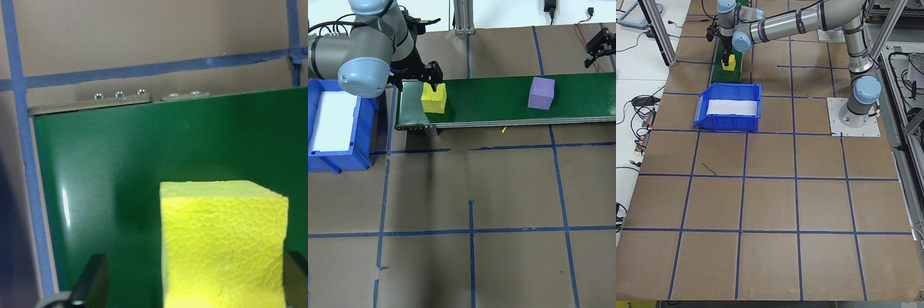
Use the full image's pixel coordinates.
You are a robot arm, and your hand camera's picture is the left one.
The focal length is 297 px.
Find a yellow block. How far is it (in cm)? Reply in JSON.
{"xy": [223, 243], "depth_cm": 14.2}
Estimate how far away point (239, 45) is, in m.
0.261
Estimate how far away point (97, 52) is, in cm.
25.5
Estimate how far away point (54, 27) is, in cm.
25.2
